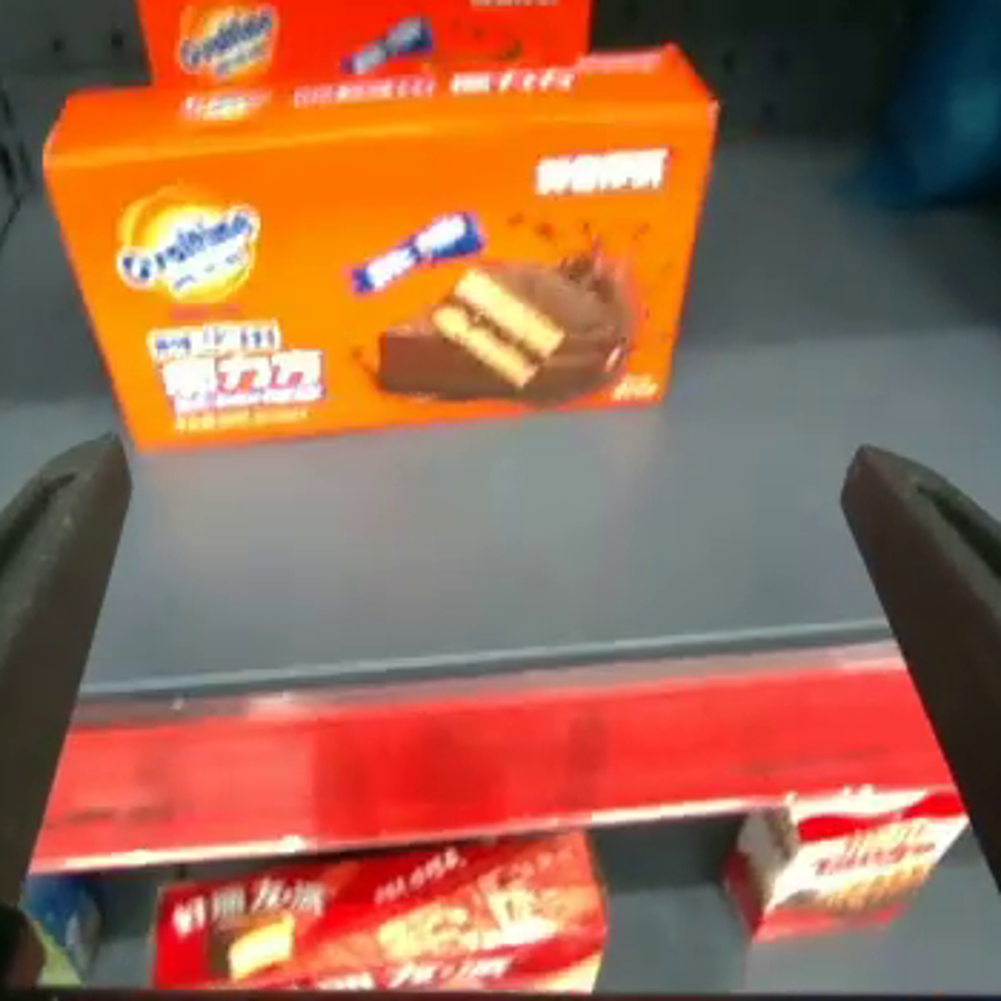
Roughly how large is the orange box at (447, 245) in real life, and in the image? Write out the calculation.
Real size ≈ 17.2 cm
Opposite edges: (76, 273), (692, 227)
Size in pixels = √((692 - 76)² + (273 - 227)²) = 618 px
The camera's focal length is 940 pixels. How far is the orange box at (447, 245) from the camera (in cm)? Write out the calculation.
Distance = focal length × real size / size in pixels = 940 × 17.2 / 618 = 26.2 cm
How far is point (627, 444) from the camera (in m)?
0.303
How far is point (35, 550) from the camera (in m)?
0.100
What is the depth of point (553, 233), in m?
0.264
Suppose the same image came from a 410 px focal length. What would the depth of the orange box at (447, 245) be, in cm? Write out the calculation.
Distance = focal length × real size / size in pixels = 410 × 17.2 / 618 = 11.4 cm
